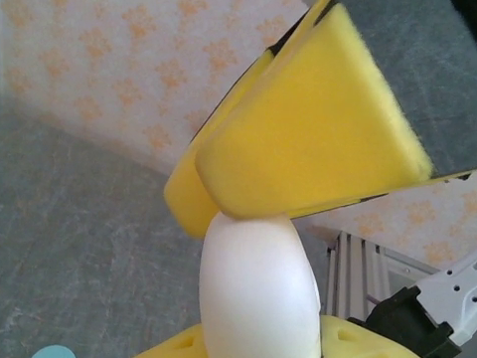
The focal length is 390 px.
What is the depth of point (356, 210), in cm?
72.1
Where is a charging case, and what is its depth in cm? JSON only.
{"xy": [257, 304], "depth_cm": 6.3}
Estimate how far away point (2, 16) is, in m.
0.674
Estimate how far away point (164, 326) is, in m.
0.453
